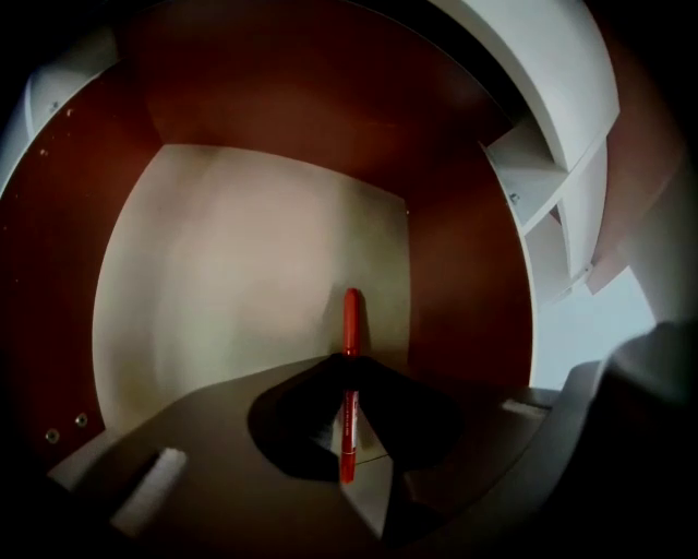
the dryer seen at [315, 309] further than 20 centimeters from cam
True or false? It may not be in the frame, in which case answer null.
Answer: null
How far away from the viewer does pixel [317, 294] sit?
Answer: 12.7 centimeters.
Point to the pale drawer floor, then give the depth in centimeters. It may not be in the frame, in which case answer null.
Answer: [241, 285], 10.6 centimeters
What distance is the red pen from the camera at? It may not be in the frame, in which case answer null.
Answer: 13.1 centimeters.
